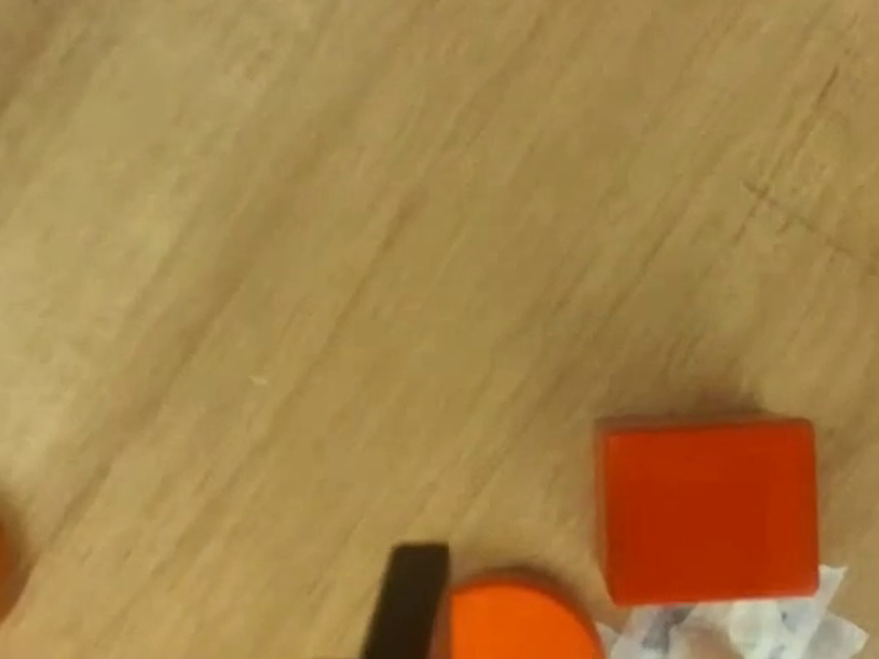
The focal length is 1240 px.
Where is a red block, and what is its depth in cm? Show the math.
Location: (704, 486)
Opposite edges: (598, 513), (817, 509)
Size in pixels = sqrt((817 - 598)^2 + (513 - 509)^2) = 219 px
Real size ≈ 3.4 cm
Distance = focal length * real size / size in pixels = 1240 * 3.4 / 219 = 19.3 cm
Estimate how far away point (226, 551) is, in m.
0.224
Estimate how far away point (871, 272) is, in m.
0.222
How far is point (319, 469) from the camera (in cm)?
22.3
